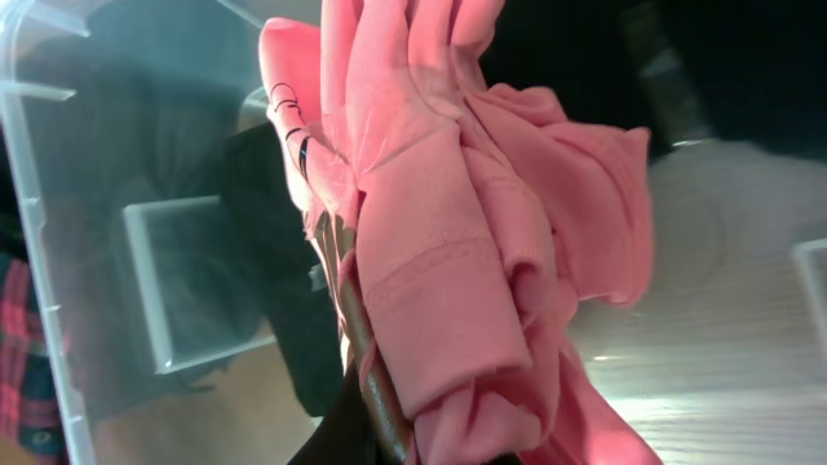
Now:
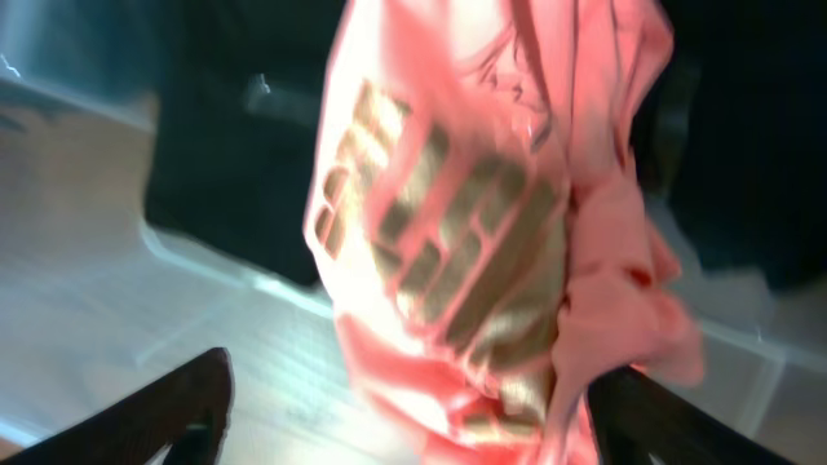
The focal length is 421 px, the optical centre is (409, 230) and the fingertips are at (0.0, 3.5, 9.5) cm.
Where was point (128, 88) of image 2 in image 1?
[247, 322]
